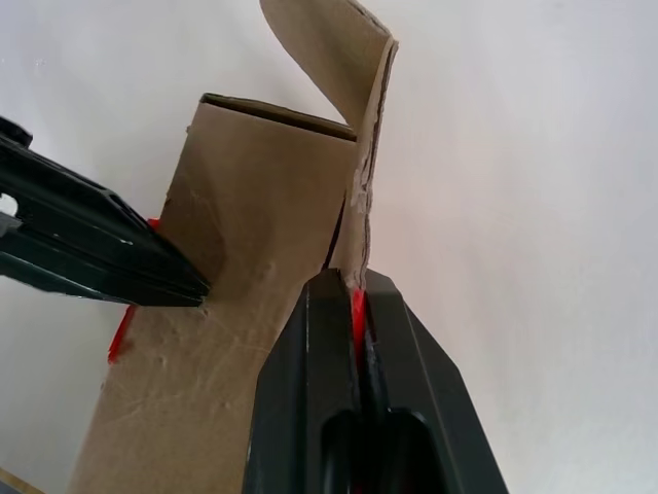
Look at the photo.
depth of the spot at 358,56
9 centimetres
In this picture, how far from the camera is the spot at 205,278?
13 centimetres
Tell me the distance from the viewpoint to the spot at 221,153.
13 centimetres
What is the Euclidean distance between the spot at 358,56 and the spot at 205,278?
8 centimetres
